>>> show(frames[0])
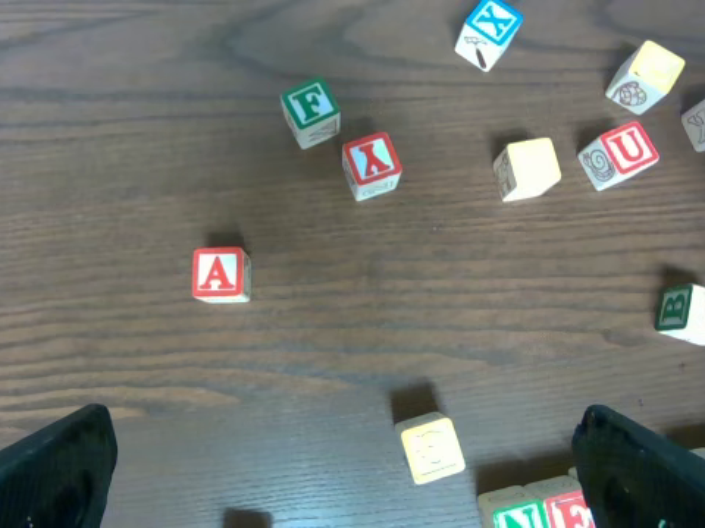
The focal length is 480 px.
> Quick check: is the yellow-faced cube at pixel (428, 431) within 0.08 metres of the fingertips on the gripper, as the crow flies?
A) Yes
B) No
B
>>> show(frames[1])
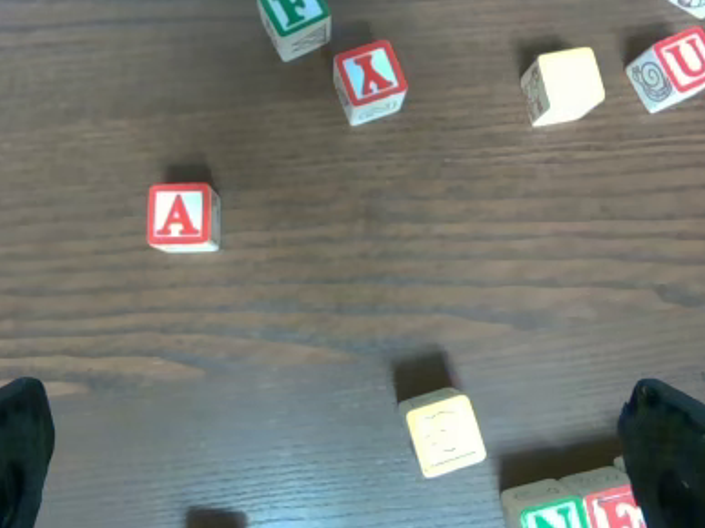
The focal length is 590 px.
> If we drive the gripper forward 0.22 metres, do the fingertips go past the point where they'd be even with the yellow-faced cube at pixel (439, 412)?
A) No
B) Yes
B
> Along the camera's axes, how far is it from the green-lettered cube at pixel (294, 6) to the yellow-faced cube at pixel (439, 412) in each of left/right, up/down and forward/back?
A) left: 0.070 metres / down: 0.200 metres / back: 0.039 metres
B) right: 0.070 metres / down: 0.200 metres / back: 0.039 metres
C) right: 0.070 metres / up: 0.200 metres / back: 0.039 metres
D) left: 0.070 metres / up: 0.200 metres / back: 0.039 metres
B
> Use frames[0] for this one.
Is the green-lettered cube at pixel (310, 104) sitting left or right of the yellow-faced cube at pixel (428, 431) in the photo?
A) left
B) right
A
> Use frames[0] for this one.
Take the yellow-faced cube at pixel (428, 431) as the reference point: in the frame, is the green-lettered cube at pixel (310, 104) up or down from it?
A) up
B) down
A
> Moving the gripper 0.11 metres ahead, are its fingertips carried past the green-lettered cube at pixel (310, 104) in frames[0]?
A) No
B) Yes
A
